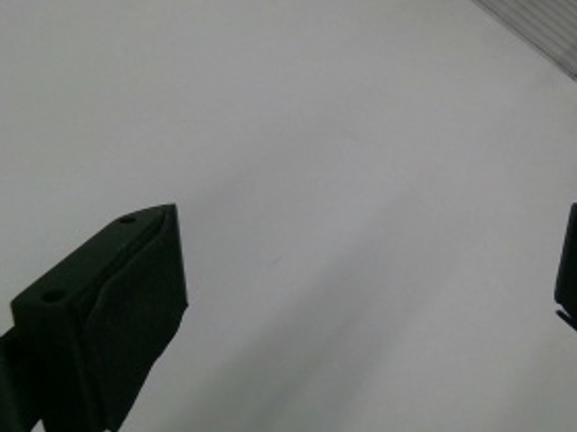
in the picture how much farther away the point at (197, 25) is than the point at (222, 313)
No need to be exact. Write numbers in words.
seven centimetres
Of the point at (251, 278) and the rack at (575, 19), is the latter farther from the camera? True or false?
true
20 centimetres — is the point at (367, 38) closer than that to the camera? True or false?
false
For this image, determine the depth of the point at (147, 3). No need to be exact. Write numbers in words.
twenty-five centimetres
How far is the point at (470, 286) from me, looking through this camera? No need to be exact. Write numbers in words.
twenty centimetres
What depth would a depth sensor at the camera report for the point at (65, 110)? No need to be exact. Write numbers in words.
twenty-one centimetres
